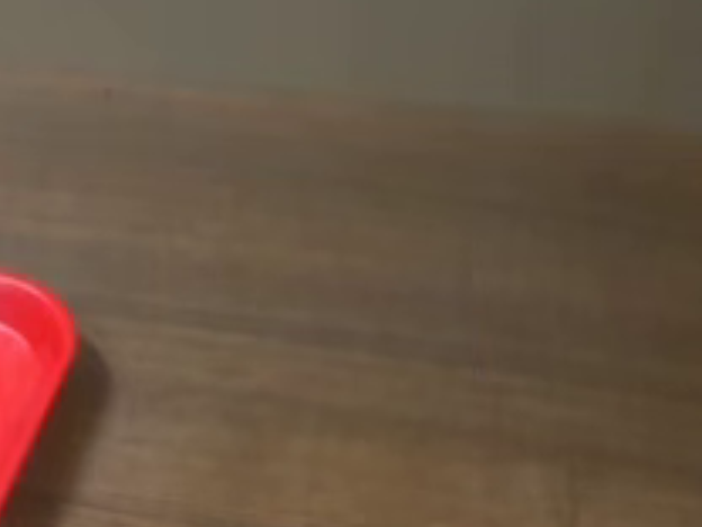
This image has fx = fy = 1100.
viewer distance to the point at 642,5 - 58.2 centimetres
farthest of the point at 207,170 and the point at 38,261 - the point at 207,170
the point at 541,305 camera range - 46.2 centimetres
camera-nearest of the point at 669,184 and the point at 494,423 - the point at 494,423
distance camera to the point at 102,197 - 50.3 centimetres
